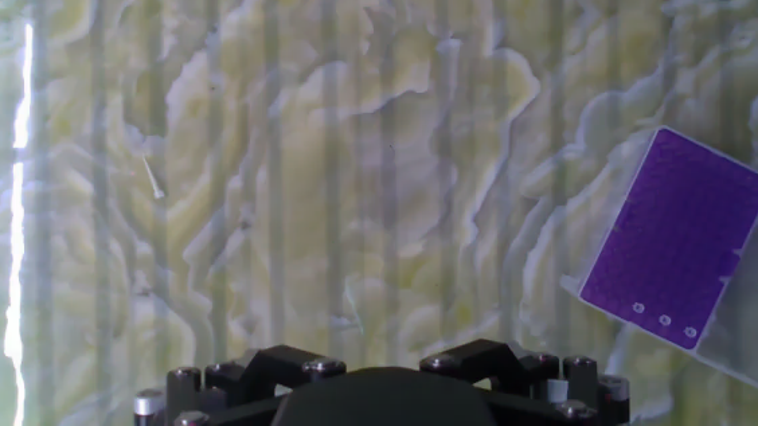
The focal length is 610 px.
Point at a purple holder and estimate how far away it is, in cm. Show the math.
Position in the image: (665, 264)
Edges: (636, 324), (718, 154)
Apparent size = sqrt((718 - 636)**2 + (324 - 154)**2) = 189 px
Actual size ~ 11.8 cm
Depth = focal length * actual size / apparent size = 610 * 11.8 / 189 = 38.1 cm
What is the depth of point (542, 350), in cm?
42.7
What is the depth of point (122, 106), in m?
0.422
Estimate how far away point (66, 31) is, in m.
0.421
